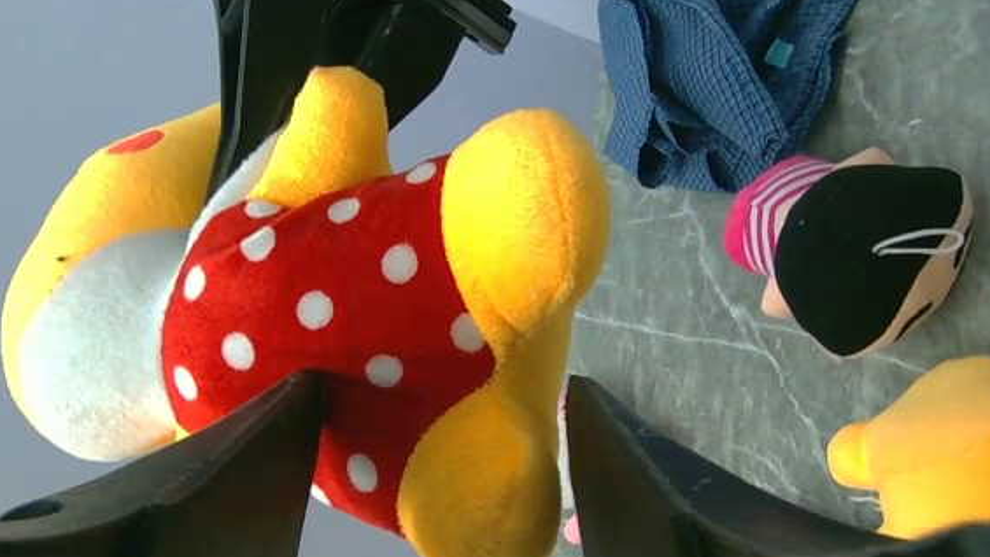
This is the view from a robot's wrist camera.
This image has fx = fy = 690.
the doll at [868, 251]_width: 6.0 inches
the doll at [868, 251] camera depth: 14.5 inches
